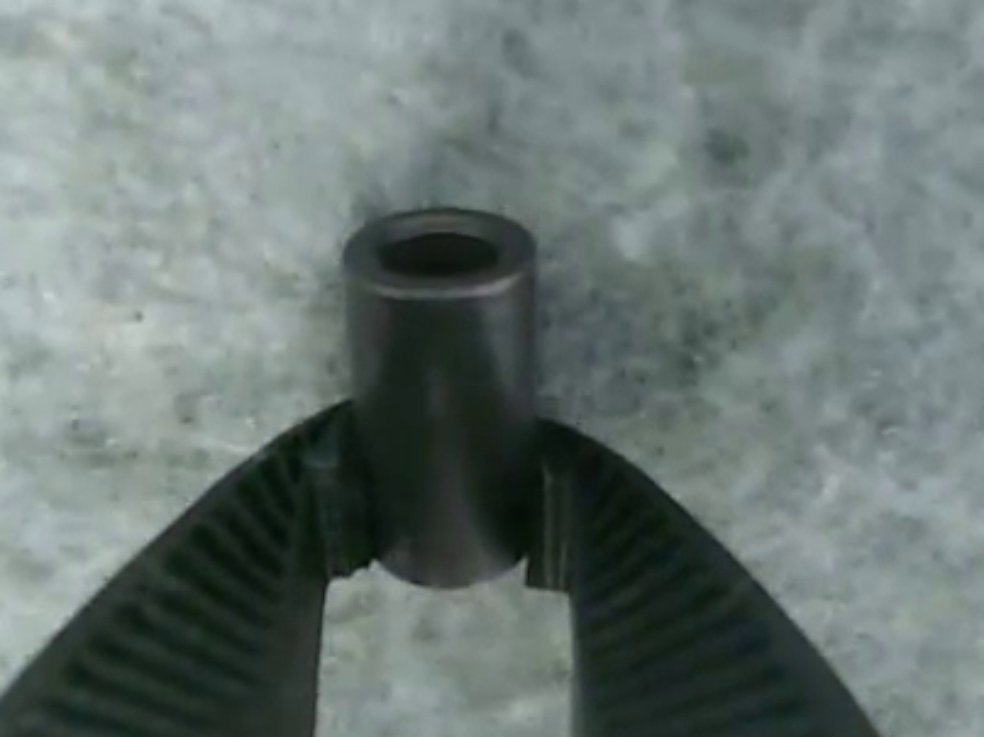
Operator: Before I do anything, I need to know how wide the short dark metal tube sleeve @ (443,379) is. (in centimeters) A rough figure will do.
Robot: 2 cm
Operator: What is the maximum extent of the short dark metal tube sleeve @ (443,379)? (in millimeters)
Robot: 39 mm
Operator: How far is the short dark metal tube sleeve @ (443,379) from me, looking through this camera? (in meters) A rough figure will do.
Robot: 0.10 m
